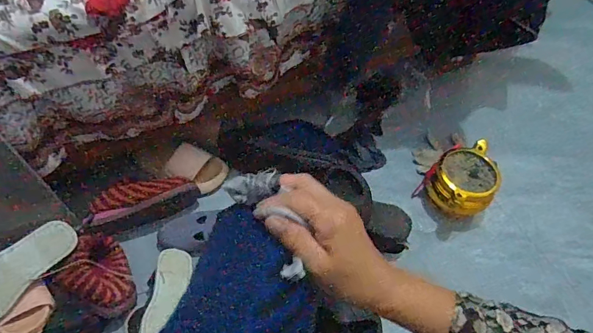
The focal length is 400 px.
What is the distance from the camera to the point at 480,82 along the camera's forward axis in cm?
109.2

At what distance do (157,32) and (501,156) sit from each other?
0.899m

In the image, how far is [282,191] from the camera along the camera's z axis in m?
0.341

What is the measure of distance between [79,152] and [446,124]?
0.858 meters

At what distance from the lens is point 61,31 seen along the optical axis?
1.866 feet

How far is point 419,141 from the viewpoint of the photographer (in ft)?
3.365

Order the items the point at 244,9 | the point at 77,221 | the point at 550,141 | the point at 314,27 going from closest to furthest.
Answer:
the point at 244,9, the point at 77,221, the point at 314,27, the point at 550,141

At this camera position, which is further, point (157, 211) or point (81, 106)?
point (157, 211)

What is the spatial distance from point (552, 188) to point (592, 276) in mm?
239

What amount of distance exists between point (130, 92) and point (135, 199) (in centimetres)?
23.0

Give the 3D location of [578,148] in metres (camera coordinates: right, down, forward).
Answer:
(0.729, -0.046, 1.024)

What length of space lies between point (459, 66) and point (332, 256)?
37.37 inches

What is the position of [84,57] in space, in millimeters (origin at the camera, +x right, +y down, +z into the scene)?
(-326, -167, 610)

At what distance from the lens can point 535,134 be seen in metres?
1.055

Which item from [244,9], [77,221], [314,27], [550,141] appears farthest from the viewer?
[550,141]

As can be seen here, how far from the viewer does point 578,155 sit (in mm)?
1019

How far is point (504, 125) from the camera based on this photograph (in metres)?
1.069

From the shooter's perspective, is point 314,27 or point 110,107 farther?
point 314,27

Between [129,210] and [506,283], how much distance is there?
0.804 m

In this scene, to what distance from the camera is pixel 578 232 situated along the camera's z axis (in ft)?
3.156

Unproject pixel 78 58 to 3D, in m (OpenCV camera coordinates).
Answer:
(-0.333, -0.165, 0.606)

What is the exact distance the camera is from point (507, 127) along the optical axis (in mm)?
1065

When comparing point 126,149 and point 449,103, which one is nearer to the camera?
point 126,149
